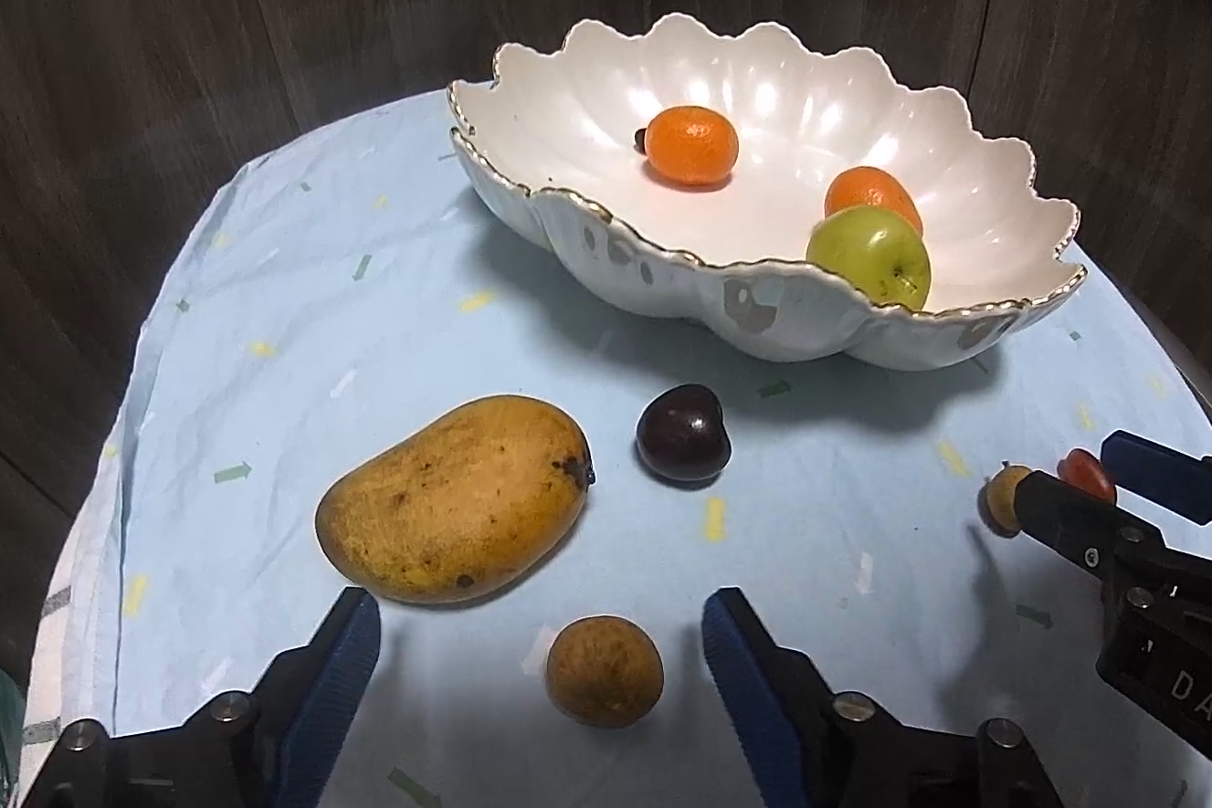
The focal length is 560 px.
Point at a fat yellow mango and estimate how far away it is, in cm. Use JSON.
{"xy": [457, 498], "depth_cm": 13.2}
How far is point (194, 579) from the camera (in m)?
0.154
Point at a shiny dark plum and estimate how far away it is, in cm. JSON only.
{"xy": [682, 435], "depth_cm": 15.4}
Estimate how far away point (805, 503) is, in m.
0.157
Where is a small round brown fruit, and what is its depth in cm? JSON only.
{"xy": [605, 672], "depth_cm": 11.6}
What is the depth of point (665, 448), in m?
0.157
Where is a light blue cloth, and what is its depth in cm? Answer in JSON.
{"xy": [402, 287], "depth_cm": 22.5}
